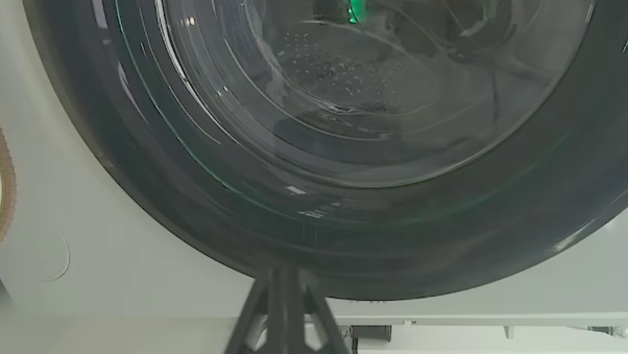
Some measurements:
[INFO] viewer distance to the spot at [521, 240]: 0.402 m.
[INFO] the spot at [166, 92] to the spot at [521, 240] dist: 0.304 m.
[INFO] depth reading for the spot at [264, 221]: 0.430 m.
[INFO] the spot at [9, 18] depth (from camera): 0.385 m.
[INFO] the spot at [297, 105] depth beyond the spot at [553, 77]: 0.064 m.
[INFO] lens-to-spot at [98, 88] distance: 0.382 m.
